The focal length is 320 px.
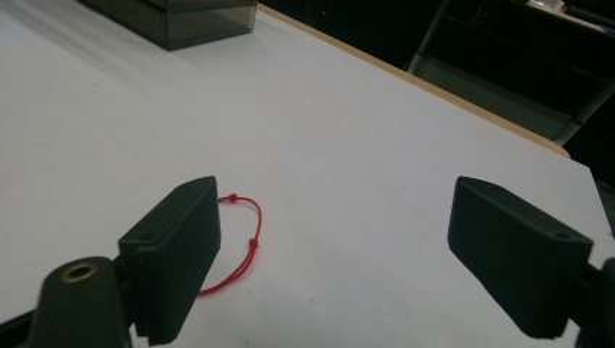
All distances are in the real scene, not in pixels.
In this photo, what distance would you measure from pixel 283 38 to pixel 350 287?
349 mm

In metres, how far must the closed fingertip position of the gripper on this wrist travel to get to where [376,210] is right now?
0.11

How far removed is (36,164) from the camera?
6.57 inches

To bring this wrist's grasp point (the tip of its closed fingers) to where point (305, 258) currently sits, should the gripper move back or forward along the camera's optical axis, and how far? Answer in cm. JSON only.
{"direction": "forward", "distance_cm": 5.6}

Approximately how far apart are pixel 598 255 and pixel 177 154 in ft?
1.05

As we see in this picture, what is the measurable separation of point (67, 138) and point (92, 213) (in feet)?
0.21

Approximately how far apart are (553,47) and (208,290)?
1.77 metres

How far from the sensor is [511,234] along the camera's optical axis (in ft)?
0.24

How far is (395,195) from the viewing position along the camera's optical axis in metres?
0.23

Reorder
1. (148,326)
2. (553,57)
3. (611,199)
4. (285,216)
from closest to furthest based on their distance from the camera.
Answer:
(148,326), (285,216), (553,57), (611,199)

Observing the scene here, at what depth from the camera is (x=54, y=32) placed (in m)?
0.27

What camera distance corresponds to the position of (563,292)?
2.53 inches

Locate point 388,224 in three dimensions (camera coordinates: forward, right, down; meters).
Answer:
(0.206, 0.053, 0.033)

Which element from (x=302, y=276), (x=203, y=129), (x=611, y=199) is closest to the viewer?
(x=302, y=276)

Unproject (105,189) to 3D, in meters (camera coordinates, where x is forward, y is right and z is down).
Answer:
(0.166, -0.107, 0.008)

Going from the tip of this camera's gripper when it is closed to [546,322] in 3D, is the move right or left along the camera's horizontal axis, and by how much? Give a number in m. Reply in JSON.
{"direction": "right", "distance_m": 0.042}

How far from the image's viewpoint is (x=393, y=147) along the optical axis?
28.3cm

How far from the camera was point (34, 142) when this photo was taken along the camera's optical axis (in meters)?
0.18

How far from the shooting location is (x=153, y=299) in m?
0.06

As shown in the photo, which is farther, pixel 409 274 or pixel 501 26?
pixel 501 26

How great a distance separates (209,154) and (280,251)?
85 mm

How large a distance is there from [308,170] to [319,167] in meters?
0.01

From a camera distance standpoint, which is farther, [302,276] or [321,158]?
[321,158]

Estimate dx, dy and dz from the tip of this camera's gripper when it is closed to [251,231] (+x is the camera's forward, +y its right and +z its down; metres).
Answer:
(0.060, -0.039, 0.025)

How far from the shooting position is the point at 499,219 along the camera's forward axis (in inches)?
3.01

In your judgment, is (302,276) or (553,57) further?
(553,57)

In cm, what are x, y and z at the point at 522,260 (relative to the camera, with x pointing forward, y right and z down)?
(7.0, 4.8, 1.9)
